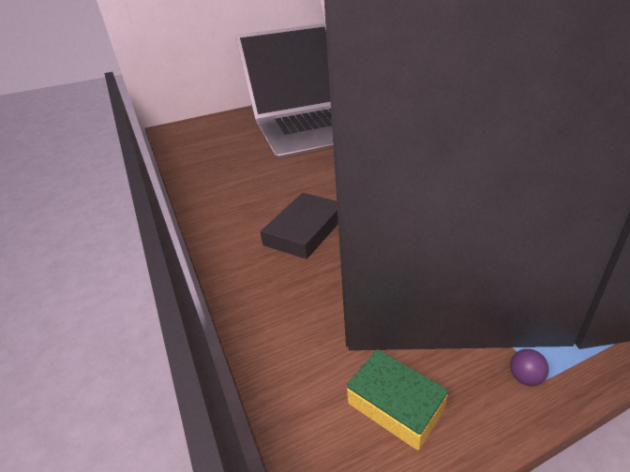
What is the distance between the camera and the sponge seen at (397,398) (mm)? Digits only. 481
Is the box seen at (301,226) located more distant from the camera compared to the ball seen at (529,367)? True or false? true
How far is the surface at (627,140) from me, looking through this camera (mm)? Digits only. 384
